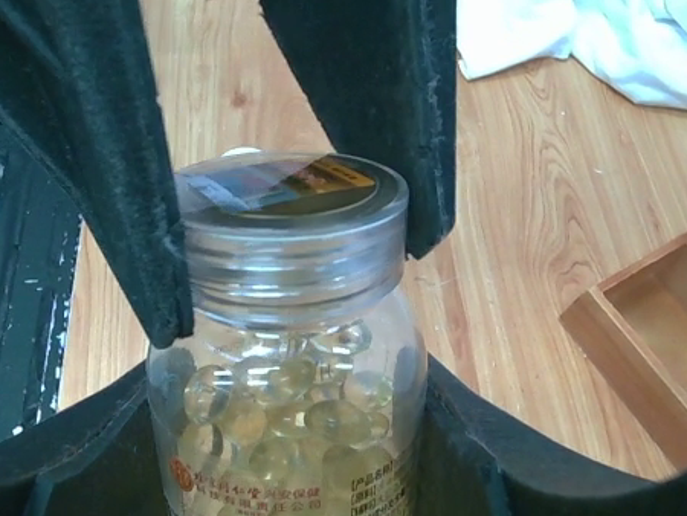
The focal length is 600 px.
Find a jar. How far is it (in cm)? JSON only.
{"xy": [287, 406], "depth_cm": 8.8}
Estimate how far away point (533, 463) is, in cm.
7.6
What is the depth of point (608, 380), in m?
0.402
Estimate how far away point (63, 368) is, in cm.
38.2
